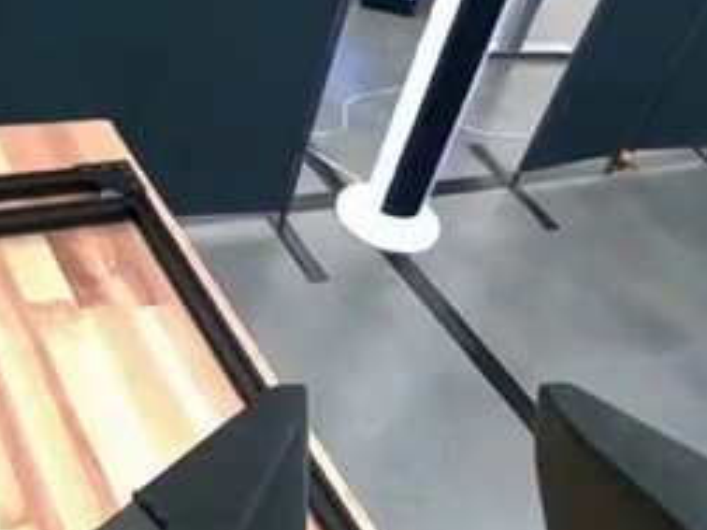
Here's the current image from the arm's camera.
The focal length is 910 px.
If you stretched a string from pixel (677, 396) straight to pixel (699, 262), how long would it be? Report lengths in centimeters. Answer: My estimate is 74.0 centimeters.
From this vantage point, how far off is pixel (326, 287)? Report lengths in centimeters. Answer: The camera is 227.0 centimeters from pixel (326, 287).
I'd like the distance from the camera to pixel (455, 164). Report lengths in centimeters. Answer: I'd say 295.7 centimeters.
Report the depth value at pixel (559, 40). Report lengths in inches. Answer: 148.1 inches or so.
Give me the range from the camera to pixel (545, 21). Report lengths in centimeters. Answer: I'd say 379.7 centimeters.
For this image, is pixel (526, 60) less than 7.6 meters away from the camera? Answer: Yes
